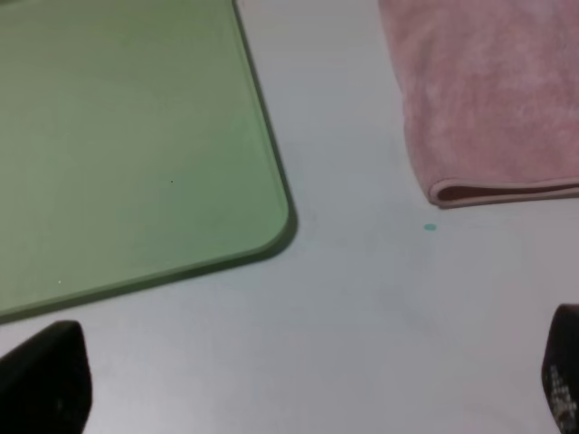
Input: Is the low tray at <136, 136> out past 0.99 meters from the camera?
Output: No.
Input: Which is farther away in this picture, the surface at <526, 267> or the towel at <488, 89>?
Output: towel at <488, 89>
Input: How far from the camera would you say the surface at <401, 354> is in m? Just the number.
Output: 0.353
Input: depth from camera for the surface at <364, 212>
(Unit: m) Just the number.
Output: 0.413
